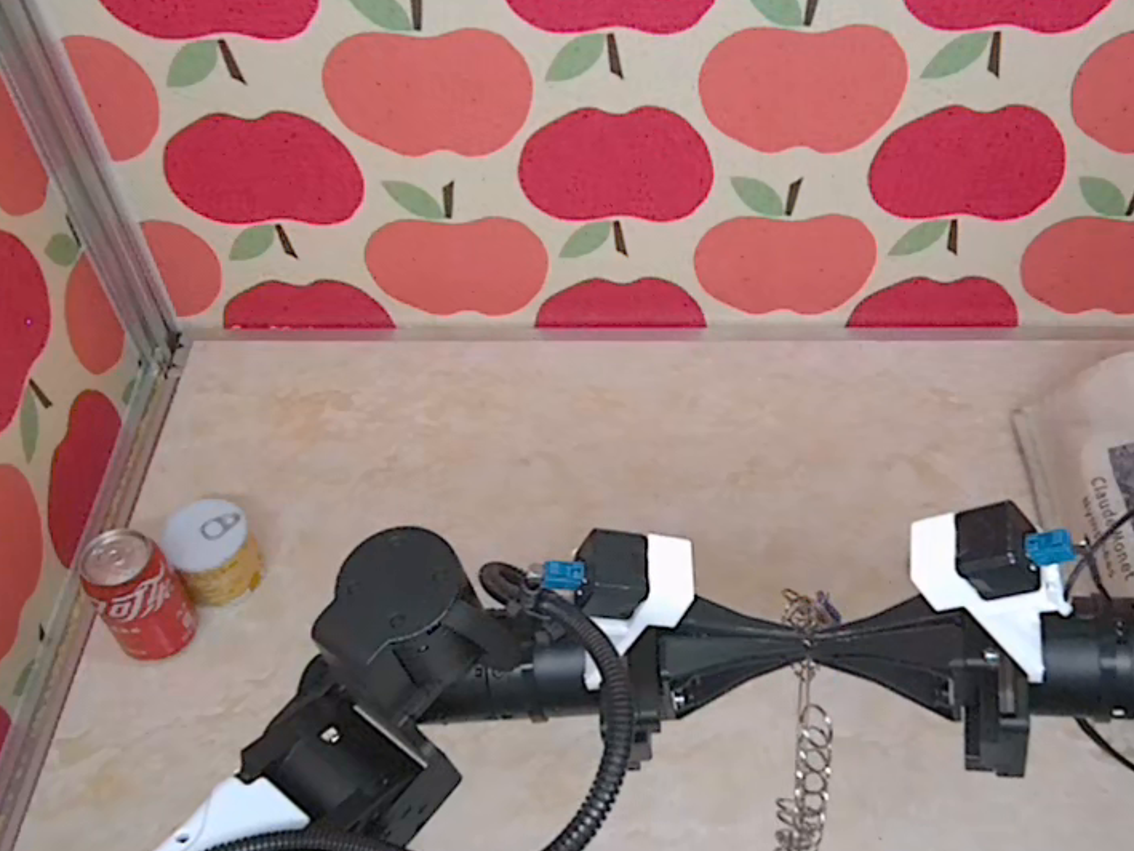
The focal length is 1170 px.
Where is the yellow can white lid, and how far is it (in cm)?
(210, 541), 101.2 cm
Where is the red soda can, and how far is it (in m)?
(146, 603), 0.931 m
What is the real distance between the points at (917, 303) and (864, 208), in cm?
13.2
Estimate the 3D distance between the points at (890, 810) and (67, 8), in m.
0.954
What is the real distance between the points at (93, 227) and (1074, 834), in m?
1.039
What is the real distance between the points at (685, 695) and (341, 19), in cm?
71.2
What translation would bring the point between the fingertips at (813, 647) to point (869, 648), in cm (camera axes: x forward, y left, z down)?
-2.5, -2.3, -0.4
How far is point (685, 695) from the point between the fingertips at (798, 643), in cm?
6.4
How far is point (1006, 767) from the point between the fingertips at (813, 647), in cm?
10.6
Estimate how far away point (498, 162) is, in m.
1.129
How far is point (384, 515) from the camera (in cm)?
109.6
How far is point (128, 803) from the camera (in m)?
0.925
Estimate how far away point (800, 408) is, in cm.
118.4
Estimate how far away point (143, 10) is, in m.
1.007
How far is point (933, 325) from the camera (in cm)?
126.8
